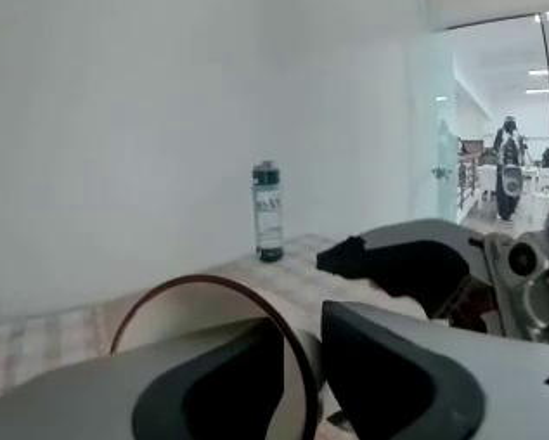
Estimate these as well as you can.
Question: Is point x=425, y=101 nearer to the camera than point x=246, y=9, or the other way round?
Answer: Point x=246, y=9

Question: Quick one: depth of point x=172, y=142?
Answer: Around 569 mm

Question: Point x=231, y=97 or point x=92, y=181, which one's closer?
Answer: Point x=92, y=181

